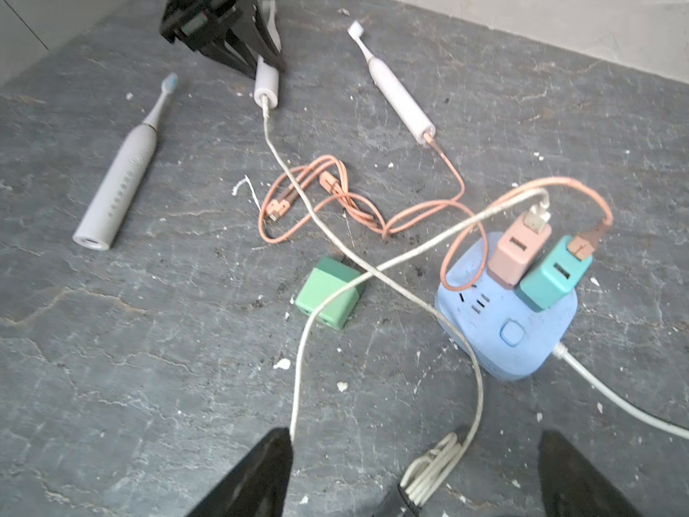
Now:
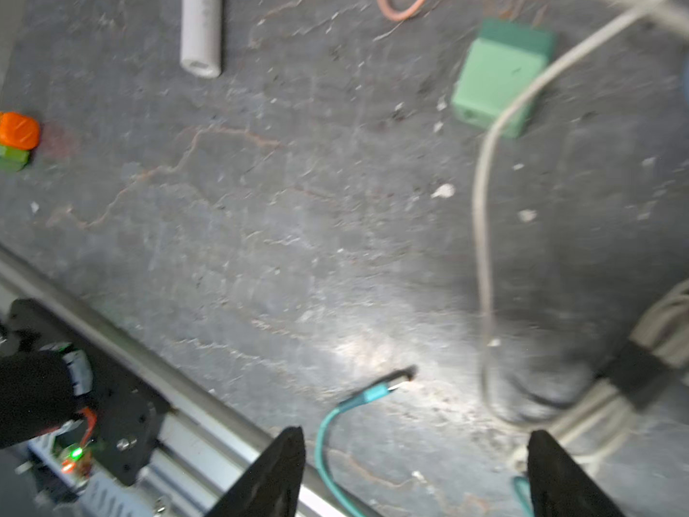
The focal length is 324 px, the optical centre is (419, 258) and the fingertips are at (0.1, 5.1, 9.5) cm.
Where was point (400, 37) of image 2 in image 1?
[271, 252]
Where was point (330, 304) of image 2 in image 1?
[153, 469]
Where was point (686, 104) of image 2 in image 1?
[437, 321]
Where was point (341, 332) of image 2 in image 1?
[155, 501]
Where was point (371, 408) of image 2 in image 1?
out of view
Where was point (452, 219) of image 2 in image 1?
[285, 387]
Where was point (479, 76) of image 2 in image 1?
[313, 290]
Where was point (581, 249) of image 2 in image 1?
[376, 414]
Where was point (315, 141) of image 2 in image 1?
[182, 314]
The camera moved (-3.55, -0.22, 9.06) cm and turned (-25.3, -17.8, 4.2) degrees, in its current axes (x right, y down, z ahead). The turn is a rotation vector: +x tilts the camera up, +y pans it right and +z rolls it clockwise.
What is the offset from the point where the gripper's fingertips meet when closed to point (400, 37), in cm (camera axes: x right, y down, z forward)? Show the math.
In image 1: (271, 252)
Lens distortion: small, but non-square pixels can throw off triangulation
Estimated depth ≈ 21.0 cm
Right of the camera ≈ -1.2 cm
Down from the camera ≈ -13.4 cm
Offset = (right, down, depth) - fingertips = (-1.2, -13.4, 21.0) - (0.1, 5.1, 9.5) = (-1.3, -18.5, 11.5) cm
Is that point where the fingertips would close? no
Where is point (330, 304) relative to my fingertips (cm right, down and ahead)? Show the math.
In image 1: (153, 469)
Lens distortion: small
Corrected for the turn = (153, 469) rotated by (25.3, 17.8, -4.2) degrees = (322, 295)
Shift in y = 295 - 304 = -9 px, too small to triangulate
Estimated depth ≈ 21.8 cm
Right of the camera ≈ -5.9 cm
Down from the camera ≈ 2.8 cm
Offset = (right, down, depth) - fingertips = (-5.9, 2.8, 21.8) - (0.1, 5.1, 9.5) = (-6.0, -2.3, 12.3) cm
Is that point where the fingertips would close? no
